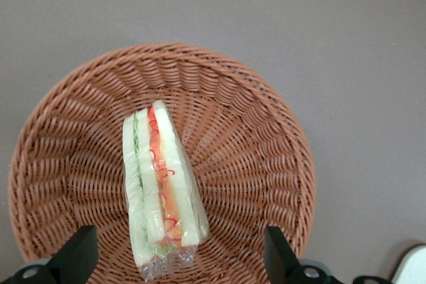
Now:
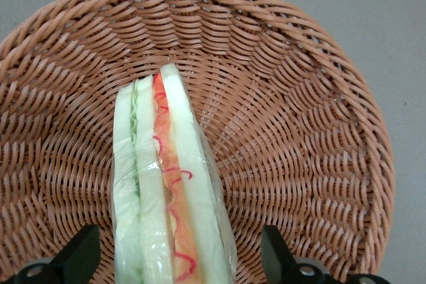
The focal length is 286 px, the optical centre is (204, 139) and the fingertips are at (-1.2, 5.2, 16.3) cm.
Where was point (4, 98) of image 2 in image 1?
[48, 128]
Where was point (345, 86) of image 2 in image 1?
[274, 111]
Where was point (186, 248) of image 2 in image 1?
[171, 214]
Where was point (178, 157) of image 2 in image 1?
[165, 162]
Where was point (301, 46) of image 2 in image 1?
[244, 86]
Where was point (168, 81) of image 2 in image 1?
[158, 112]
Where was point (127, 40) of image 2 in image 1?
[129, 85]
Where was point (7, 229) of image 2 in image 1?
[48, 220]
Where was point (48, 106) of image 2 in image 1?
[74, 132]
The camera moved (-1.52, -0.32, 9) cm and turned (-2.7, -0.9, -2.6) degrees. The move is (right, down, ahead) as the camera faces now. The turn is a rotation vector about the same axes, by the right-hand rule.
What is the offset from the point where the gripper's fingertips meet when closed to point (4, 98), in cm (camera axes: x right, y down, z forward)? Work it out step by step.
In image 1: (48, 128)
Lens distortion: small
Without the rotation = (48, 128) rotated by (2.7, 0.9, 2.6) degrees = (54, 108)
Shift in x = 54 - 4 = 50 px
Pixels from centre = 54 - 204 = -150 px
Depth = (focal length * move right - pixels from centre * move ahead) / shift = (286 * (-1.52) - (-150) * 9) / 50 = (-434.72 - (-1350)) / 50 = 915.28 / 50 = 18.3 cm
Right of the camera = (x - centre x) * depth / focal length = (4 - 204) * 18.3 / 286 = -12.8 cm
Down from the camera = (y - centre y) * depth / focal length = (98 - 139) * 18.3 / 286 = -2.6 cm
Offset = (right, down, depth) - fingertips = (-12.8, -2.6, 18.3) - (-1.2, 5.2, 16.3) = (-11.6, -7.8, 2.0) cm
Between the fingers? no
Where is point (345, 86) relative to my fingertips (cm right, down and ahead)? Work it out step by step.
In image 1: (274, 111)
Lens distortion: small
Without the rotation = (274, 111) rotated by (2.7, 0.9, 2.6) degrees = (281, 101)
Shift in x = 281 - 345 = -64 px
Pixels from centre = 281 - 204 = 77 px
Depth = (focal length * move right - pixels from centre * move ahead) / shift = (286 * (-1.52) - 77 * 9) / (-64) = (-434.72 - 693) / (-64) = -1127.72 / (-64) = 17.6 cm
Right of the camera = (x - centre x) * depth / focal length = (345 - 204) * 17.6 / 286 = 8.7 cm
Down from the camera = (y - centre y) * depth / focal length = (86 - 139) * 17.6 / 286 = -3.3 cm
Offset = (right, down, depth) - fingertips = (8.7, -3.3, 17.6) - (-1.2, 5.2, 16.3) = (9.9, -8.5, 1.3) cm
Between the fingers? no
